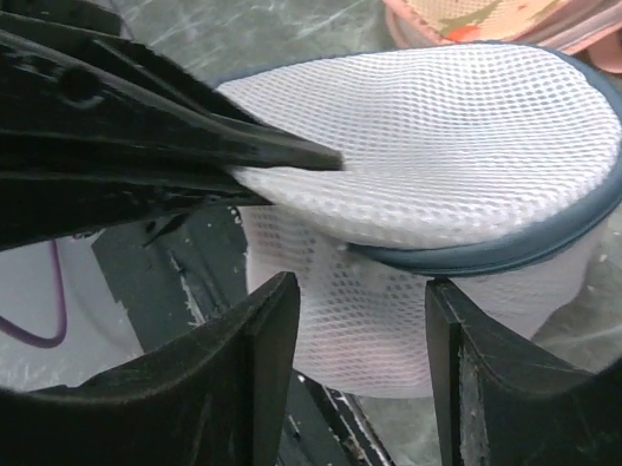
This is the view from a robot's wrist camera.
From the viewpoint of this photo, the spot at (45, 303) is 47 centimetres away.
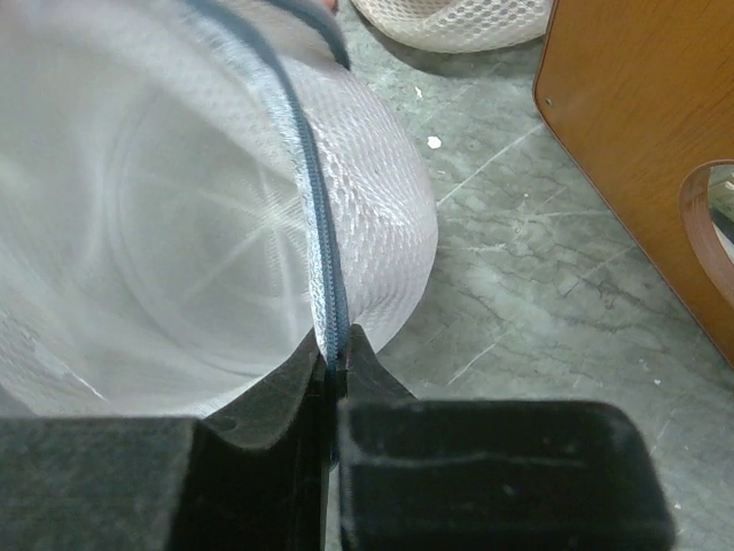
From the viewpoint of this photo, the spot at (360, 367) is 10 centimetres away.
